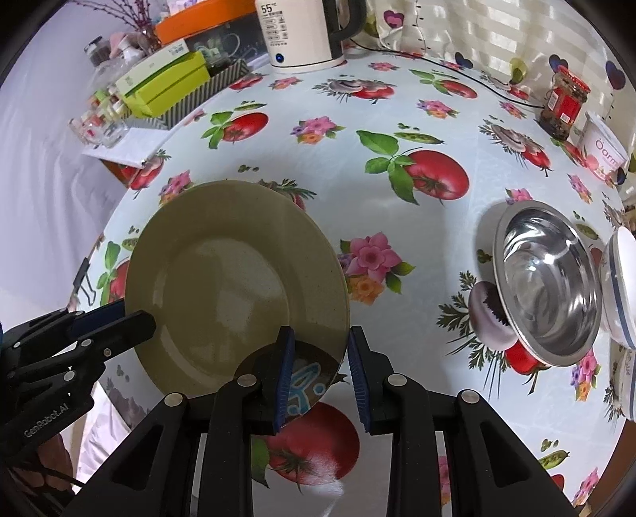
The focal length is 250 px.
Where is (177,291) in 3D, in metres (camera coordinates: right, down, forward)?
(-0.089, 0.013, 0.137)

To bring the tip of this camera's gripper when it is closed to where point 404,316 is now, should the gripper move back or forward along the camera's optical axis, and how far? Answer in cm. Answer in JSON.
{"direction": "forward", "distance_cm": 3.0}

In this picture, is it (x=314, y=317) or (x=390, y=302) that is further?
(x=390, y=302)

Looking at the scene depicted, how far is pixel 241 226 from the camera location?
0.420 feet

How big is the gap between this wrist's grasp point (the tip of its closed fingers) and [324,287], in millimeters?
30

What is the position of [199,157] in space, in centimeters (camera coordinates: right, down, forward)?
(-15.2, -14.6, 26.6)

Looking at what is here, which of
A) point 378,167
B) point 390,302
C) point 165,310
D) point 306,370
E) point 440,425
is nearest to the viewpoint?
point 440,425

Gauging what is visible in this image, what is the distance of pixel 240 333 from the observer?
0.133 m

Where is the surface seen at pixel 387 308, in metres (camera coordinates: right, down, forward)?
(0.048, 0.026, 0.163)

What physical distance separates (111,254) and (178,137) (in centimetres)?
20.3

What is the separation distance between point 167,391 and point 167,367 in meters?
0.017

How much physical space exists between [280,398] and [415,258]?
0.141m

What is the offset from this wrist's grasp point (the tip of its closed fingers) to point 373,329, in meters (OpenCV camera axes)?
(0.037, 0.003, 0.030)

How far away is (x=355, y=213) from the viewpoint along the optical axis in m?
0.196

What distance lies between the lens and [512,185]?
0.186 m

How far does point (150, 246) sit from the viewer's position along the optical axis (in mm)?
129

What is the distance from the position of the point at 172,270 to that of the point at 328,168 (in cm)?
16.4

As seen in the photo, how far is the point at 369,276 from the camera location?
173 millimetres

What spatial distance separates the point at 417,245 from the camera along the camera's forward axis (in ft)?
0.581

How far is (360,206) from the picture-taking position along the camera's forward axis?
0.197 m

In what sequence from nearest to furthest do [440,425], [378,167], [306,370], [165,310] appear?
[440,425] < [306,370] < [165,310] < [378,167]

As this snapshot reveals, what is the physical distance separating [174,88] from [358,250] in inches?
18.25

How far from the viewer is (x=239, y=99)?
1.038ft

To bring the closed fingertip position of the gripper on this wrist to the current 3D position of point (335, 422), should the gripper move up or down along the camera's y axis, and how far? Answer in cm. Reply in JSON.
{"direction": "down", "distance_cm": 6.4}

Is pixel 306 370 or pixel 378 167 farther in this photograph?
pixel 378 167

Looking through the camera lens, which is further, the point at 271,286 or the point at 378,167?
the point at 378,167

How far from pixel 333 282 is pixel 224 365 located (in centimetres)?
8.3
